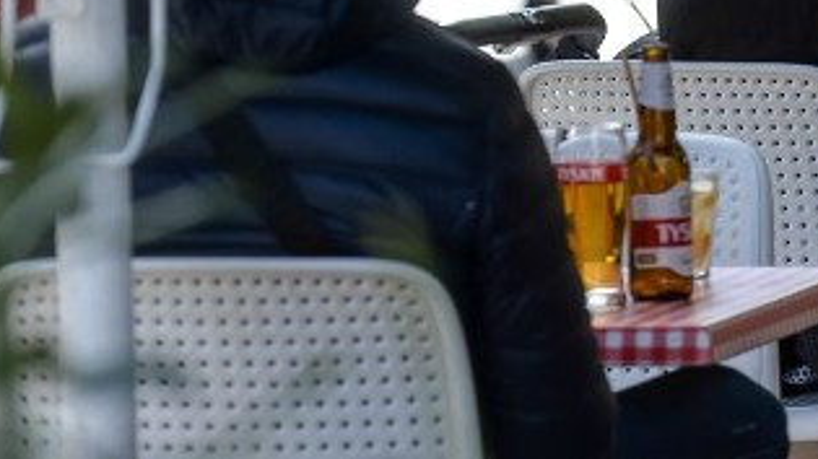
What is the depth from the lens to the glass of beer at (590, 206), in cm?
833.6
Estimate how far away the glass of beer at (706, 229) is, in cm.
837.5
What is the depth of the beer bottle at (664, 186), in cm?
819.5
